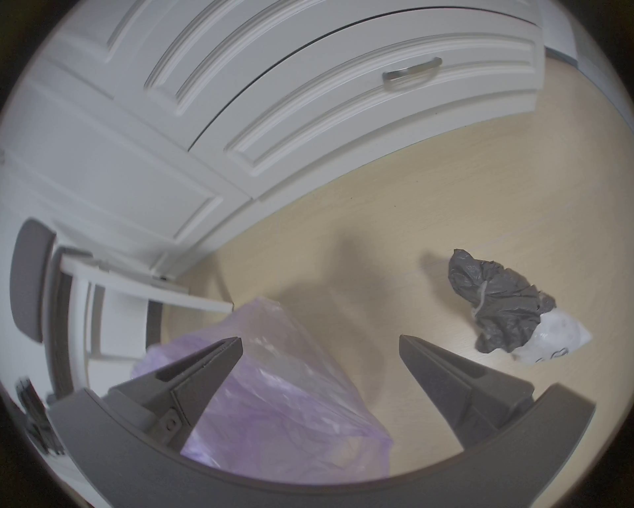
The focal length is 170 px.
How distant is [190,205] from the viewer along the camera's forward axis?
0.362 m

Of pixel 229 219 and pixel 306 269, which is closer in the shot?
pixel 306 269

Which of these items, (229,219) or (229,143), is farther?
(229,219)

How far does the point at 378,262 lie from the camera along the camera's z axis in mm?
277

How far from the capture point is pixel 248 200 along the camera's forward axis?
0.389 metres

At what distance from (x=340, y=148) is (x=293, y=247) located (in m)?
0.231

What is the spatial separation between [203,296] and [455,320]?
2.296ft

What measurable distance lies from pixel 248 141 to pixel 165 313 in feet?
3.408

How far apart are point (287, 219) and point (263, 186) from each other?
4.09 inches

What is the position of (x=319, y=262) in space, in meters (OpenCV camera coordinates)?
(0.006, 0.015, 0.338)

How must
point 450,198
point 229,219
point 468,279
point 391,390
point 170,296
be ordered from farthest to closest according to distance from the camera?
point 229,219 > point 170,296 > point 450,198 > point 391,390 > point 468,279

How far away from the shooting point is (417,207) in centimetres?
26.8

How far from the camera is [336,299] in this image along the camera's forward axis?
0.295m

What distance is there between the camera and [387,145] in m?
0.306

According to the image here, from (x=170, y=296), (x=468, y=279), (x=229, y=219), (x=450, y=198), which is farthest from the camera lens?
(x=229, y=219)

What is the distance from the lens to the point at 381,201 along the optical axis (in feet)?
1.011

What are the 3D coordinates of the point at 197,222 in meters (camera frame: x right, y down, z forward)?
(-0.338, -0.090, 0.423)

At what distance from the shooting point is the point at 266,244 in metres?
0.438

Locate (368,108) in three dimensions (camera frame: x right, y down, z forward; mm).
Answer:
(88, -245, 230)

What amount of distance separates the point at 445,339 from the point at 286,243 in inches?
14.15

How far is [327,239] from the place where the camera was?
34.5 centimetres

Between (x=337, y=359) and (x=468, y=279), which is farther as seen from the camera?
(x=337, y=359)

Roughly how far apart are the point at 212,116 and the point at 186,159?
108 mm
